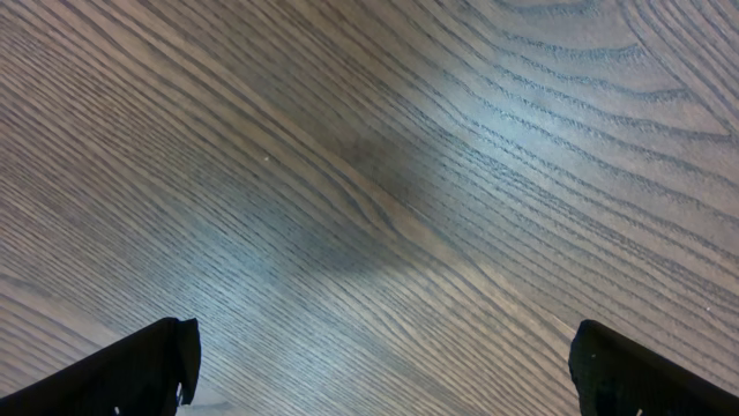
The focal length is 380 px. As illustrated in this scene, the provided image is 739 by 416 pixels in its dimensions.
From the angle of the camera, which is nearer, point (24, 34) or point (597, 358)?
point (597, 358)

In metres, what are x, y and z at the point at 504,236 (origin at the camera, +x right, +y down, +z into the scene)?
(0.068, 0.014, 0.192)

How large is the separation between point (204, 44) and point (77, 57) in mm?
61

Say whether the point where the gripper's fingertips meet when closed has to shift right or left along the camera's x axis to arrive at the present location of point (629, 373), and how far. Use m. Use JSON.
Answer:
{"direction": "right", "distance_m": 0.051}

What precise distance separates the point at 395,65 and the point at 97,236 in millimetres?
179

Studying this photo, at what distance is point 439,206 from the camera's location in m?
0.188

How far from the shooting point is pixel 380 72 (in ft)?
0.564

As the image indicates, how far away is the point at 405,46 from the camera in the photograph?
169mm

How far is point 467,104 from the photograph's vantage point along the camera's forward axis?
0.175 meters

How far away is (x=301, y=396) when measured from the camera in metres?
0.224

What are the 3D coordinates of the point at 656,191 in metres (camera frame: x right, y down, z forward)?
(0.141, -0.009, 0.183)

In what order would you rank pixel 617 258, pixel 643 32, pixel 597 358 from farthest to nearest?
1. pixel 617 258
2. pixel 643 32
3. pixel 597 358

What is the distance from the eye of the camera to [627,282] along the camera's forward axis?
0.198 meters

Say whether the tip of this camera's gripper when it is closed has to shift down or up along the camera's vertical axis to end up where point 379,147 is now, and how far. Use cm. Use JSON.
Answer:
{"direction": "up", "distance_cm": 6.3}

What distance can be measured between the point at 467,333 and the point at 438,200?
0.079 metres

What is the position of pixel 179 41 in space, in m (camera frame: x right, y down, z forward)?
(-0.088, -0.077, 0.171)

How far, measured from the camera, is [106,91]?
0.583 ft

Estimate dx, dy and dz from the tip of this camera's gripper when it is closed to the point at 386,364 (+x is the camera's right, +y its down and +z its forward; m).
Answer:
(0.010, 0.056, 0.121)

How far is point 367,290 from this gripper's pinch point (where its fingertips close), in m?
0.108

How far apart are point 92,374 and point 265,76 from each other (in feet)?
0.465

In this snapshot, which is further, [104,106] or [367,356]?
[367,356]

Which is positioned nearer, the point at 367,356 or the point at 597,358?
the point at 597,358

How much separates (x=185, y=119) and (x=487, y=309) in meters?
0.183

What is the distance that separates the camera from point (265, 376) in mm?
221

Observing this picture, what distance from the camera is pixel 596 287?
19.9 centimetres

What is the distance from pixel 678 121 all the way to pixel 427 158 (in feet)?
0.388

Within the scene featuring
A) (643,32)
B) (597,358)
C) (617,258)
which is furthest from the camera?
(617,258)
